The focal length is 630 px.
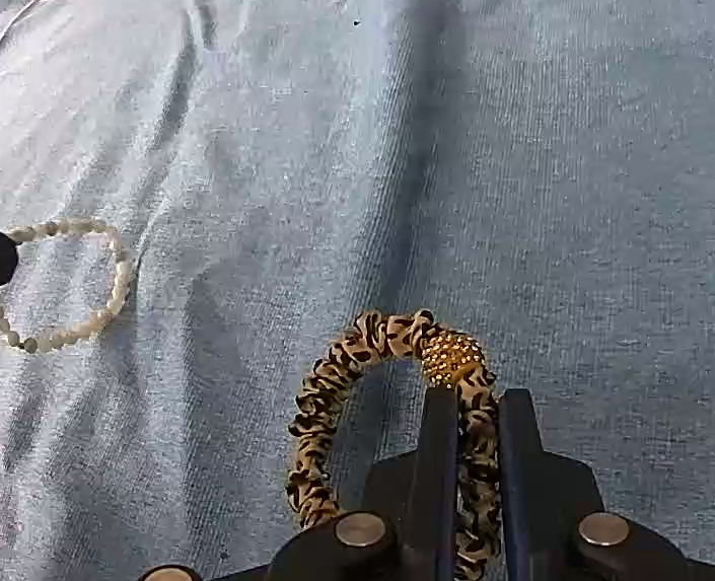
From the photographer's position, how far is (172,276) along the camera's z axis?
228 mm

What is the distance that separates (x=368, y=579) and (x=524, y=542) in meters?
0.021

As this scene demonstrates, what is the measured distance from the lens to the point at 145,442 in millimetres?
193

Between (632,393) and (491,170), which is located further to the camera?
(491,170)

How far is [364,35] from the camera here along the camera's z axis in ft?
0.831

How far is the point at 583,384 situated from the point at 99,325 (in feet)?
0.593

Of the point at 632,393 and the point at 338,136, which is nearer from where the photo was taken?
the point at 632,393

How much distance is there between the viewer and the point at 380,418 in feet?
0.532

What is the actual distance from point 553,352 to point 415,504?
0.079 metres

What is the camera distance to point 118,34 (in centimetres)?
37.9

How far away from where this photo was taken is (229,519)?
0.544ft

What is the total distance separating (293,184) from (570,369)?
4.86 inches

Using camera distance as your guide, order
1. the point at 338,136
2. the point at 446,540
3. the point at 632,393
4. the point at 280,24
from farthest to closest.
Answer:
the point at 280,24
the point at 338,136
the point at 632,393
the point at 446,540

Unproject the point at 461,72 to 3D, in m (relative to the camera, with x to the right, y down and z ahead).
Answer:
(0.037, -0.081, 0.218)

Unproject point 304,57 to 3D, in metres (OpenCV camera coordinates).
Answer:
(-0.026, -0.104, 0.266)

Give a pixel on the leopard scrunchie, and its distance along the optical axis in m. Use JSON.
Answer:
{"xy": [378, 417], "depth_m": 0.162}

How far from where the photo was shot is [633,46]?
0.625 feet

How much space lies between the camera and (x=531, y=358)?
0.507ft
